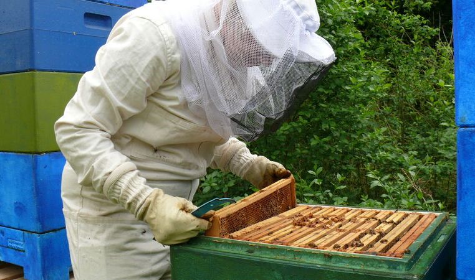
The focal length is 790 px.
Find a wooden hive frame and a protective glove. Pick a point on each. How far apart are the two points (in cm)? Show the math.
Wooden hive frame: pixel (254, 208), depth ≈ 190.8 cm
Protective glove: pixel (156, 207), depth ≈ 174.0 cm
Gap in the image plane ≈ 22.2 cm
Depth gap = 190.8 - 174.0 = 16.8 cm
Total distance = √(gap in the image plane² + depth gap²) = √(22.2² + 16.8²) = 27.8 cm
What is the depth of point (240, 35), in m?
1.783
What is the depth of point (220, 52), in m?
1.809
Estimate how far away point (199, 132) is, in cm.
193.1
